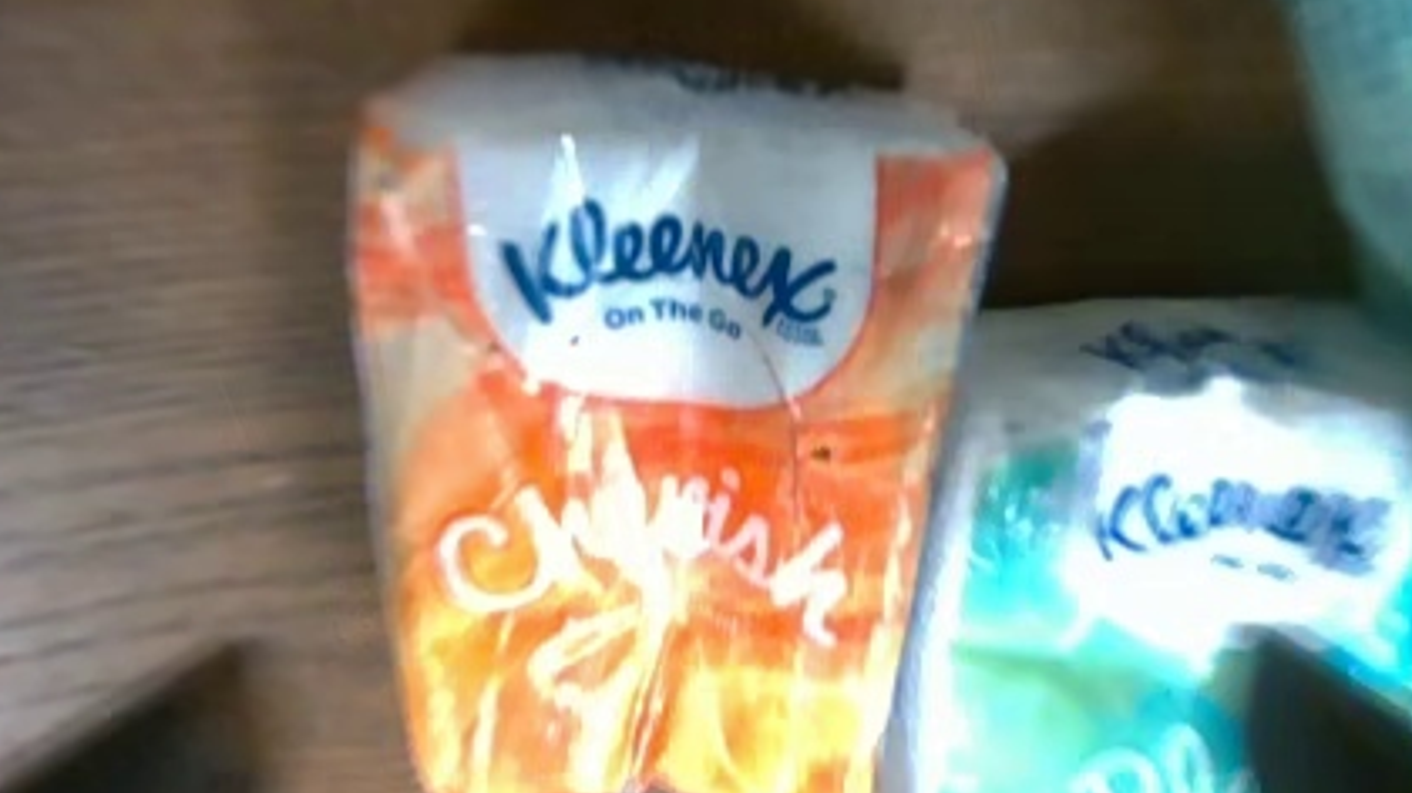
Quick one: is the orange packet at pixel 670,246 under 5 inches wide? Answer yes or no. yes
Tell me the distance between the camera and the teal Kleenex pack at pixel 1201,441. 3.9 inches
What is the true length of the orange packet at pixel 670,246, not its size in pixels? 2.8 inches
